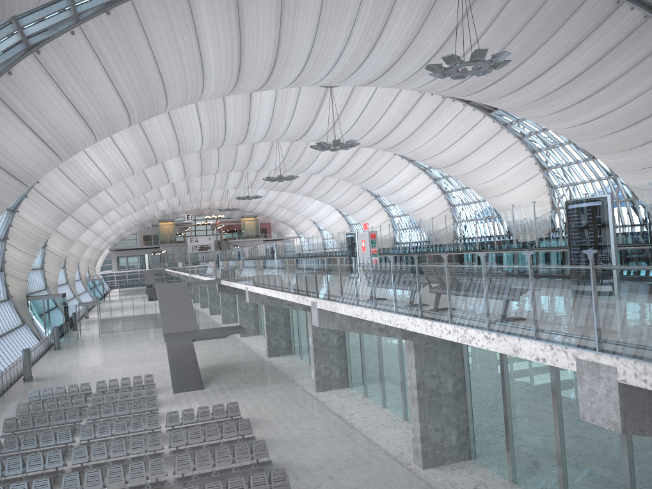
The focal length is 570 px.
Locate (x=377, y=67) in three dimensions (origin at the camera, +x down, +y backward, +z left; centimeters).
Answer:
(-1065, -3415, -312)

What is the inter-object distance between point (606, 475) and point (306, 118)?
40.9 metres

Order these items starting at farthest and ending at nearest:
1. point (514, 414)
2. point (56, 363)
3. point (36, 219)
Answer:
point (36, 219) > point (56, 363) > point (514, 414)

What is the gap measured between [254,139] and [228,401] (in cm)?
3175

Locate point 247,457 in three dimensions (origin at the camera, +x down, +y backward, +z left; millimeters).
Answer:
(6223, -16598, 2301)

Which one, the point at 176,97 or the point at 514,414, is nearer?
the point at 514,414

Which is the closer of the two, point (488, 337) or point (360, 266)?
point (488, 337)

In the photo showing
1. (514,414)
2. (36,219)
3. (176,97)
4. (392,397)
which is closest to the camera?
(514,414)

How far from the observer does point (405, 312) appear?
10.0m

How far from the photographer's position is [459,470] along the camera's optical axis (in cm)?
1569

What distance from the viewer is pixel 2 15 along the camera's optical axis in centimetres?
1432

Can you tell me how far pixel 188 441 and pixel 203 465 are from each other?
6.22 feet

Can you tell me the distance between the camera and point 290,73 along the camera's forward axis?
32.6m

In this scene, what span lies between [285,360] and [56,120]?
1770 centimetres

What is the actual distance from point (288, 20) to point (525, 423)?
2176 cm

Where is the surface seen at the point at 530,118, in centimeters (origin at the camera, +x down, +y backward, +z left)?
(-952, -4275, -1543)

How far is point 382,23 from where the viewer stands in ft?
98.0

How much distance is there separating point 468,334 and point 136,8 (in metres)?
21.8

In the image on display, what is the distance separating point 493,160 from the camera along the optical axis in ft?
180

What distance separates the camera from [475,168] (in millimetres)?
56329

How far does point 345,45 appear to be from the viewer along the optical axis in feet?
101

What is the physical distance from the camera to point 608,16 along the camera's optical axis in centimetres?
3158

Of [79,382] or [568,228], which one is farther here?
[79,382]
